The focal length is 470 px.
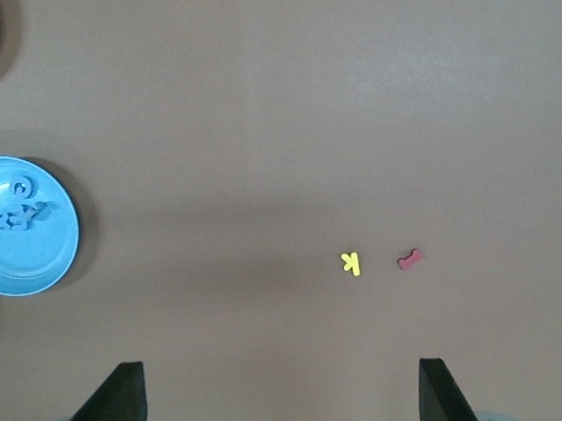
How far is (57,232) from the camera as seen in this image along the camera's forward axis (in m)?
0.679

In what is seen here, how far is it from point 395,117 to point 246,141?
20.3 centimetres

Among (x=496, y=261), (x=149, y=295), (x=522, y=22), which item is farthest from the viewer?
(x=149, y=295)

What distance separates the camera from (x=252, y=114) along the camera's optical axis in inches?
24.74

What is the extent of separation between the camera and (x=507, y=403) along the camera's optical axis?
0.665 metres

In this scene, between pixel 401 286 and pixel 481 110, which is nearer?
pixel 481 110

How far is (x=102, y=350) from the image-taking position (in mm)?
719

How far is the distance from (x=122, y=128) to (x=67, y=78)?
0.321 ft

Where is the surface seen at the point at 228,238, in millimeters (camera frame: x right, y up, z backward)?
(-74, -40, -664)

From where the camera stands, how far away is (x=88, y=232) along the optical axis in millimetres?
685

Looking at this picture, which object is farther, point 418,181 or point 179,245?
point 179,245

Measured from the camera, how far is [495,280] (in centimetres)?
63.4

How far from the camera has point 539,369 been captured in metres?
0.651

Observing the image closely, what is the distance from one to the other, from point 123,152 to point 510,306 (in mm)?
584

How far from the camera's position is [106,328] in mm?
711

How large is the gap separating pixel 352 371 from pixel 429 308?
0.146m

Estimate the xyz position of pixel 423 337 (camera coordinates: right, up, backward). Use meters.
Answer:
(0.204, -0.183, -0.660)

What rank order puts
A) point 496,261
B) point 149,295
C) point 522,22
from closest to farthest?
1. point 522,22
2. point 496,261
3. point 149,295

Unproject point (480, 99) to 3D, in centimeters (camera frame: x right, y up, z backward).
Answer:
(26.3, 14.6, -59.1)

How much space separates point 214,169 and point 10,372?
0.454 metres

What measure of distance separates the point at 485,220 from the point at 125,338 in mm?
547

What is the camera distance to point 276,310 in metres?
0.676
